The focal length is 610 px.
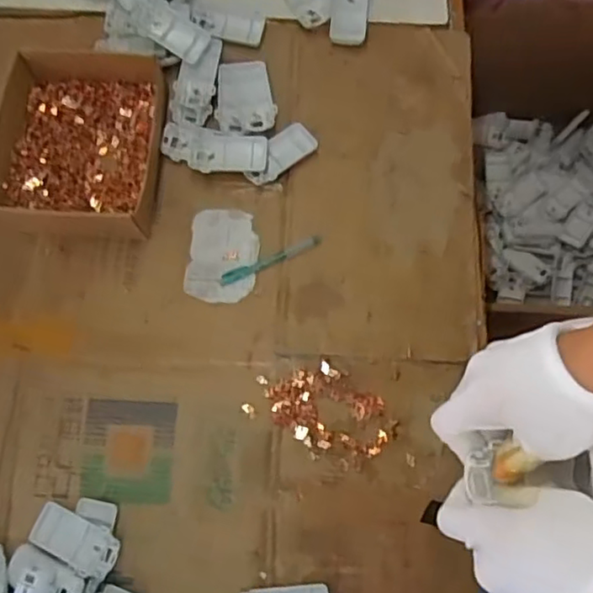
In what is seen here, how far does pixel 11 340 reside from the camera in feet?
2.27

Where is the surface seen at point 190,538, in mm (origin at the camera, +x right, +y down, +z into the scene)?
(-114, 260, 639)

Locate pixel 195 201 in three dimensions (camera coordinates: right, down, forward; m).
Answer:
(-0.122, -0.114, 0.745)

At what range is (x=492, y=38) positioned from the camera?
1000mm

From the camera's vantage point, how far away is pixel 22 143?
2.413 feet

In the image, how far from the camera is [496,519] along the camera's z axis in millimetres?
344

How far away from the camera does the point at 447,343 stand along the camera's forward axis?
70.1 centimetres

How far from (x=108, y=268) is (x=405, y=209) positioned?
1.191 feet

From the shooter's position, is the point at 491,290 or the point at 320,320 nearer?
the point at 320,320

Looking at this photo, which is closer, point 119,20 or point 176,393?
point 176,393

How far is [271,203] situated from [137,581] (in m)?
0.45

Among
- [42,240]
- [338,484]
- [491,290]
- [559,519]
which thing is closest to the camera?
[559,519]

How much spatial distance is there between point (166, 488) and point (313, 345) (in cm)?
22.7

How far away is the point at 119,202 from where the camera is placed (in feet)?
2.35

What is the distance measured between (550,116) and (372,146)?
1.763 feet

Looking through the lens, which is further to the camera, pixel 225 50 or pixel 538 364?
pixel 225 50

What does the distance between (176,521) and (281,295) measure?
10.88 inches

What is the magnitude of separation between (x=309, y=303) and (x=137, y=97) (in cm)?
33.1

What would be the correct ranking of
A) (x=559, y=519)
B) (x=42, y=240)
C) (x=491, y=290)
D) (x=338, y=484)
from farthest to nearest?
1. (x=491, y=290)
2. (x=42, y=240)
3. (x=338, y=484)
4. (x=559, y=519)

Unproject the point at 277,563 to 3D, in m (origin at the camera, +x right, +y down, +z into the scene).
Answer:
(-0.020, 0.284, 0.633)

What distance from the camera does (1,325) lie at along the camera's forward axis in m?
0.70

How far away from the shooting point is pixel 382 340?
700 mm

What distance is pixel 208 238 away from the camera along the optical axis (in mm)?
733
